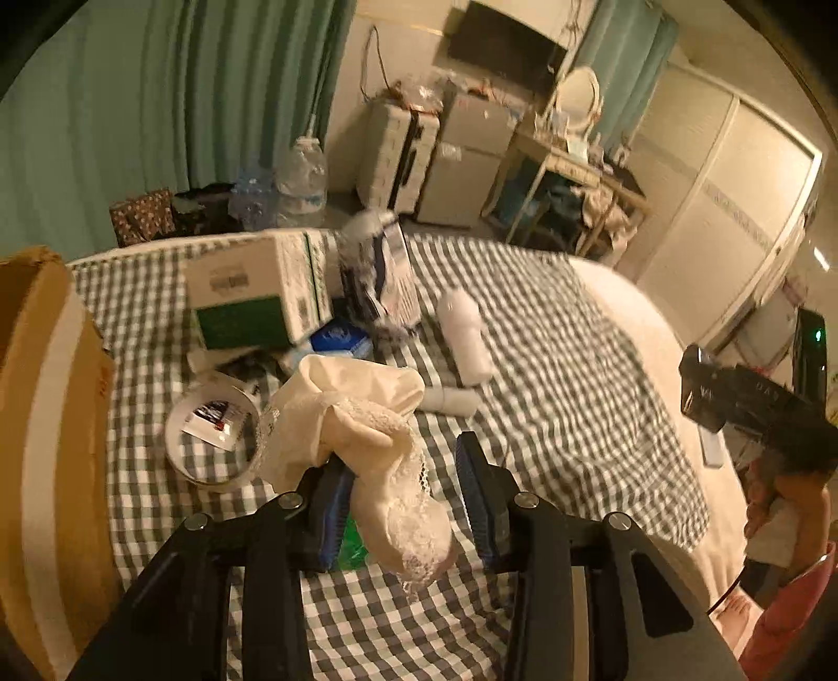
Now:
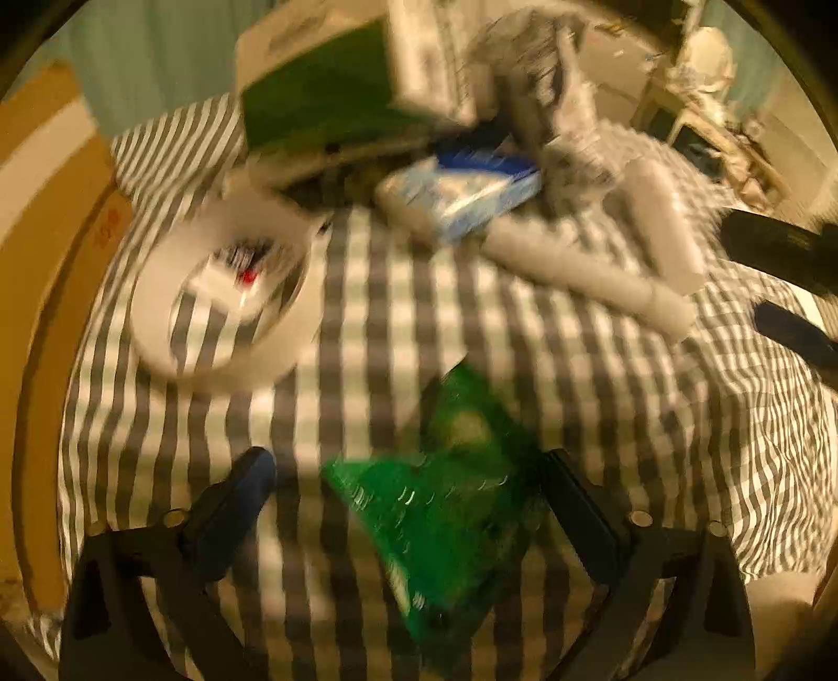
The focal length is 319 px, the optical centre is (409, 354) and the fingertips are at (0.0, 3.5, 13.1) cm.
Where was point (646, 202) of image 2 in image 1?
[448, 328]
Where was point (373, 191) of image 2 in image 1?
[278, 364]
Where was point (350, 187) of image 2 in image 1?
[263, 361]
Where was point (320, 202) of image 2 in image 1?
[248, 374]
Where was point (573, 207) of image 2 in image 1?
[395, 349]
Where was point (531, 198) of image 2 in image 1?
[368, 351]
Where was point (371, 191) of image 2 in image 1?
[276, 364]
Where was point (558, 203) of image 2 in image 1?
[385, 350]
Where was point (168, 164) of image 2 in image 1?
[125, 318]
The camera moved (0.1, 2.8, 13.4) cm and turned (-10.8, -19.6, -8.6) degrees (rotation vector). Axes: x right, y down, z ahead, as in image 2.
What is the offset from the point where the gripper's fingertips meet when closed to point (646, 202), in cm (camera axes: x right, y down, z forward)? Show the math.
Same point in image 1: (448, 328)
Lens distortion: too large to triangulate
Depth ~ 14.1 cm
Right of the camera ~ 14.8 cm
Down from the camera ~ -9.5 cm
From the fingertips = (right, down, depth) - fingertips = (14.8, -9.5, 14.1) - (0.0, 3.5, 13.1) = (14.8, -13.0, 1.0) cm
Between the fingers? no
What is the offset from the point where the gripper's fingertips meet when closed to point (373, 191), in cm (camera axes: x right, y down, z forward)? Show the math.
Same point in image 1: (278, 364)
Lens distortion: too large to triangulate
Depth ~ 14.2 cm
Right of the camera ~ -1.8 cm
Down from the camera ~ -8.0 cm
From the fingertips = (right, down, depth) - fingertips = (-1.8, -8.0, 14.2) - (0.0, 3.5, 13.1) = (-1.8, -11.5, 1.1) cm
Between the fingers? no
